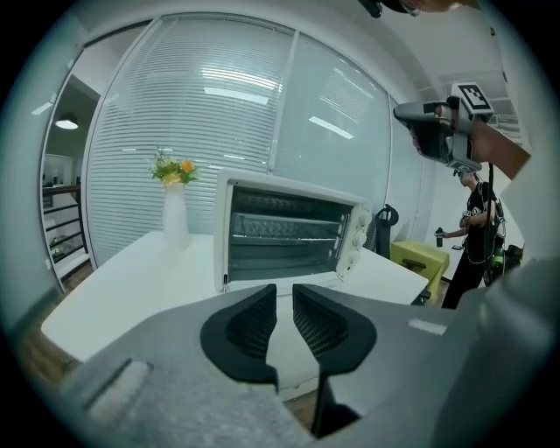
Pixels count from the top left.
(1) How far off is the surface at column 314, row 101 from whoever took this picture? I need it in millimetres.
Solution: 617 mm
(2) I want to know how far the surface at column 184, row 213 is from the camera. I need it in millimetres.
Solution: 400 mm
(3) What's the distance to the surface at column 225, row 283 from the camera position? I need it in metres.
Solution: 0.260 m
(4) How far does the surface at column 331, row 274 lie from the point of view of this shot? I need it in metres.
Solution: 0.372 m
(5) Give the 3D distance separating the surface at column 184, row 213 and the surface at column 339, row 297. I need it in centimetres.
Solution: 50.3 cm
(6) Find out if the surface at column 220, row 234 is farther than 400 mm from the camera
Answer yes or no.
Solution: No
